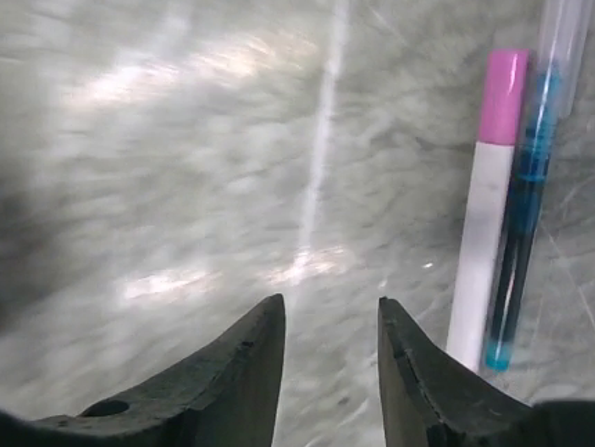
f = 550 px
- Pushing it away from the image centre, which direction does the pink cap @ 508,64 go: left or right?
= right
- If someone accidentally deleted half the image and the pink cap @ 508,64 survived, which half went, right or left?
= left
